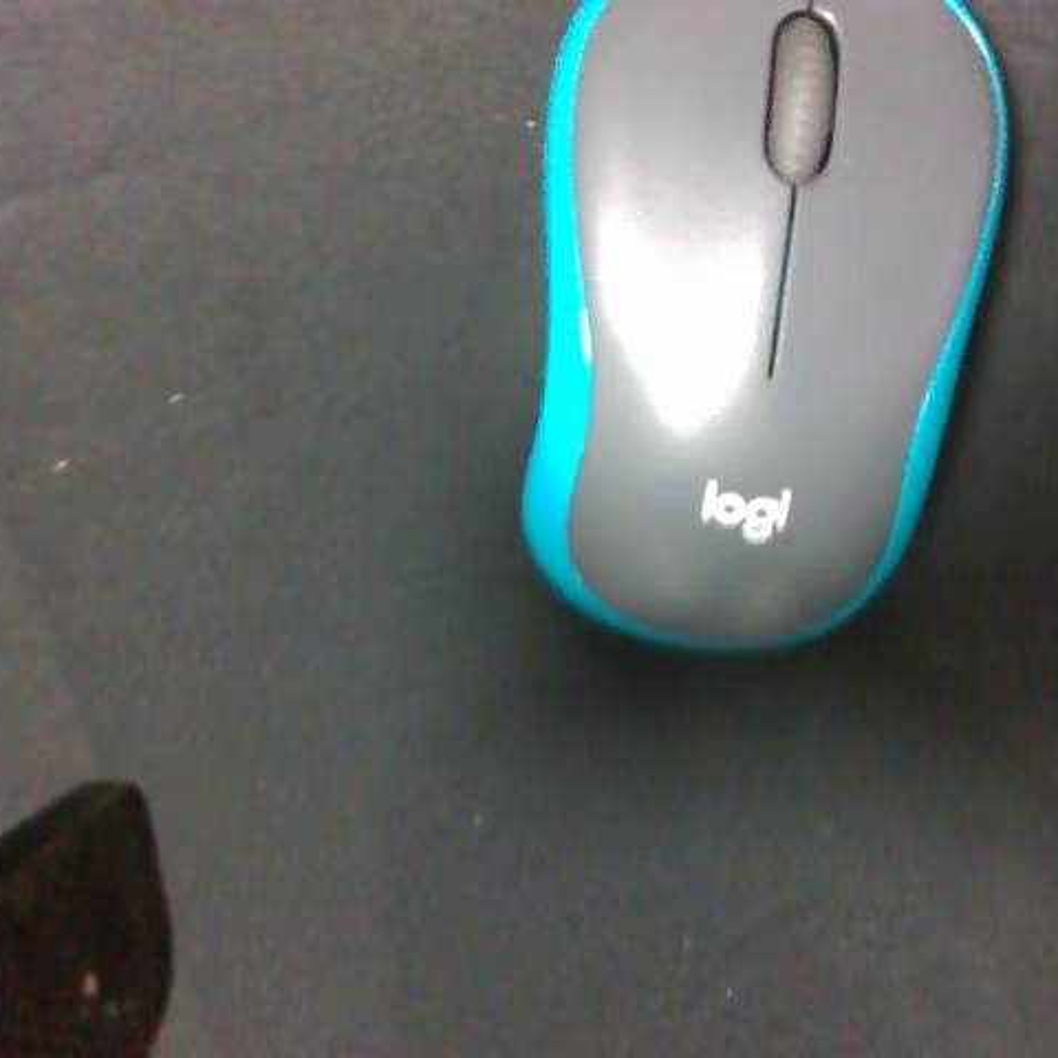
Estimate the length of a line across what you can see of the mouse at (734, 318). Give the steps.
Physical size ~ 5.5 cm
Edges: (547, 307), (967, 333)
Size in the image = sqrt((967 - 547)**2 + (333 - 307)**2) = 421 px
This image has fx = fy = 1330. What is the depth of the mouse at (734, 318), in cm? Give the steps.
Depth = focal length * physical size / size in the image = 1330 * 5.5 / 421 = 17.4 cm
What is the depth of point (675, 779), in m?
0.24
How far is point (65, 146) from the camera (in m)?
0.19
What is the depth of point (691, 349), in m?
0.17
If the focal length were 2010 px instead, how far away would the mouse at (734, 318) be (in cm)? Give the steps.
Depth = focal length * physical size / size in the image = 2010 * 5.5 / 421 = 26.3 cm
